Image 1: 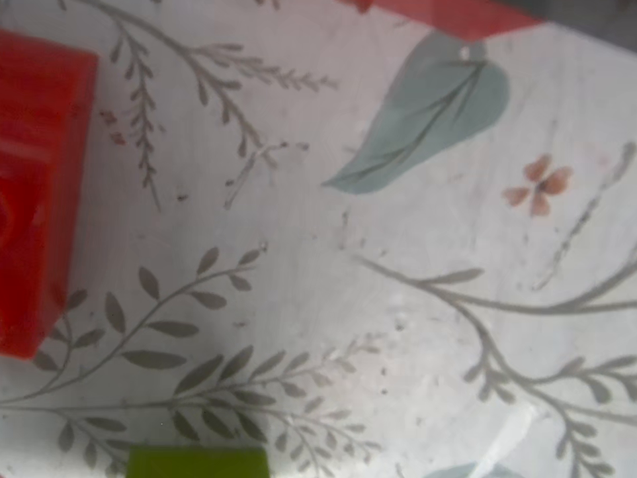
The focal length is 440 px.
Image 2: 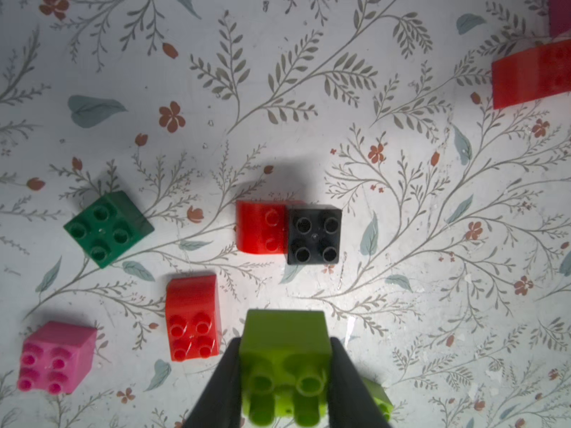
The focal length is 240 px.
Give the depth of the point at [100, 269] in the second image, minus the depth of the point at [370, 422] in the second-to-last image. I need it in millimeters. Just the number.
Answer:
57
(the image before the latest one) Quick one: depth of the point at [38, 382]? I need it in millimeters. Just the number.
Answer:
82
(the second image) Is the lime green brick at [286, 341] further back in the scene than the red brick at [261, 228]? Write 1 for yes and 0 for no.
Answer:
0
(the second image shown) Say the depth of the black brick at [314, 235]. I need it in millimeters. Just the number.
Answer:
139
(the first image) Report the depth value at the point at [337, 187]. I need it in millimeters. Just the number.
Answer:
88
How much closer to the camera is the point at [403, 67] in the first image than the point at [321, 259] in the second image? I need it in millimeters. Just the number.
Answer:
56
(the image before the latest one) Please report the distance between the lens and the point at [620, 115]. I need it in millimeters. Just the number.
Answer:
98
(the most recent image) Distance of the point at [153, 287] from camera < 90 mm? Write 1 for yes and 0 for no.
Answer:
0
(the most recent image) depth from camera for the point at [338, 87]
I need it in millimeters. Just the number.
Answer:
164
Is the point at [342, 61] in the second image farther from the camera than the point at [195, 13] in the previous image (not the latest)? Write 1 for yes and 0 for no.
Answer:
1
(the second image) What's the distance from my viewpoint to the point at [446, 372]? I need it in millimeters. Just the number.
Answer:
219
